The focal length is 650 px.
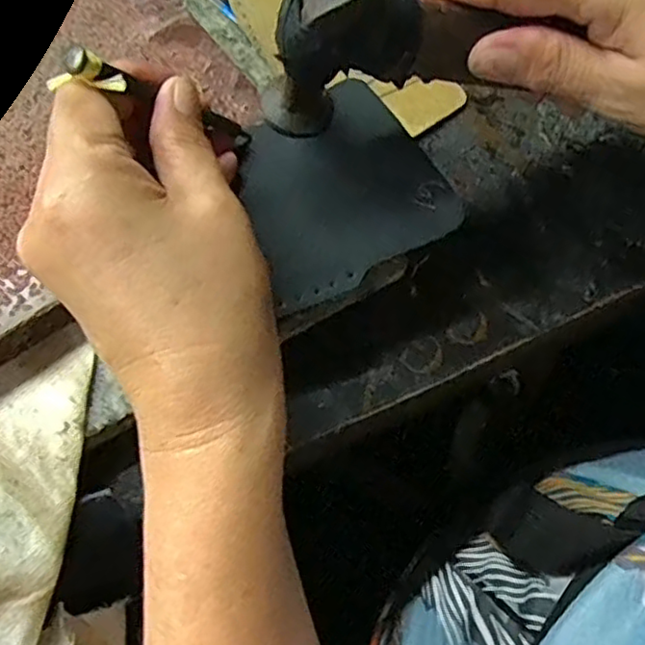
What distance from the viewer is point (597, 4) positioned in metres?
0.214

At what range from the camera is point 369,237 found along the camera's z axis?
0.263 metres

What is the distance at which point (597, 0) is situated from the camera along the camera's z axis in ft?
0.701

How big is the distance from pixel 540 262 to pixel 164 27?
0.202 m

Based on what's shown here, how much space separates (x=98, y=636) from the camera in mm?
282

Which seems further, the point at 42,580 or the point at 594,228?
the point at 594,228

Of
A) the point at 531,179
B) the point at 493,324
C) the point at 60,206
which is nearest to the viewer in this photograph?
the point at 60,206

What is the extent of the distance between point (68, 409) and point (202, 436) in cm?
8.0

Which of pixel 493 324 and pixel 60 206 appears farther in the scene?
pixel 493 324

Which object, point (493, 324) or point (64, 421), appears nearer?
point (64, 421)

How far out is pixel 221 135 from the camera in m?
0.255

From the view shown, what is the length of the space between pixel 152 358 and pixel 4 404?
92 mm

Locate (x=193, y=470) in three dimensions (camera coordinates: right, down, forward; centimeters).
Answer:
(-3.8, 4.3, 19.0)

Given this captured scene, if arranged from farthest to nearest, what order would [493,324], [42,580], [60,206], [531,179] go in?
[531,179], [493,324], [42,580], [60,206]

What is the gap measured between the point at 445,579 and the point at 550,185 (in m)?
0.214

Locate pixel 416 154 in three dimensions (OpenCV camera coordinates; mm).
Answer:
(39, -70, 273)

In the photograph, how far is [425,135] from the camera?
0.325 meters

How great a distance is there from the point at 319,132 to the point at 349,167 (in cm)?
2.0

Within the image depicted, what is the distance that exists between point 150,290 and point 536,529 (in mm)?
217

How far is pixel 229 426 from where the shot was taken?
0.191 metres

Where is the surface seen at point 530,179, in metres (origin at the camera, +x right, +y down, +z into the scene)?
(0.103, -0.071, 0.321)

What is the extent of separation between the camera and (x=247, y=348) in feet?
0.637

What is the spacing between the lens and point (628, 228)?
0.314 metres
